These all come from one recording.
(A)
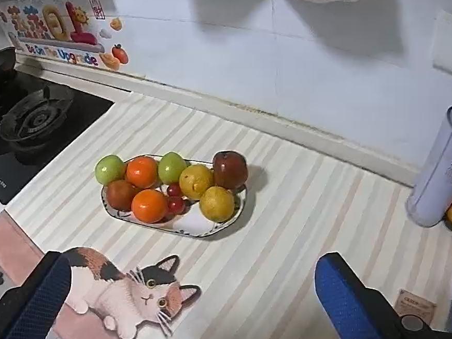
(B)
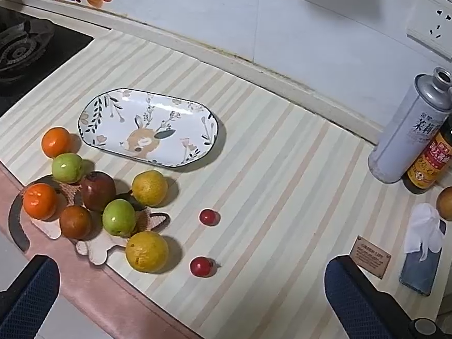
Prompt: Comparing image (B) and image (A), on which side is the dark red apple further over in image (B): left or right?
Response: left

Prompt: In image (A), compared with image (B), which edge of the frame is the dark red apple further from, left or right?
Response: left

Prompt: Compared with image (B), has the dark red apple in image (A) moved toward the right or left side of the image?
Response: right

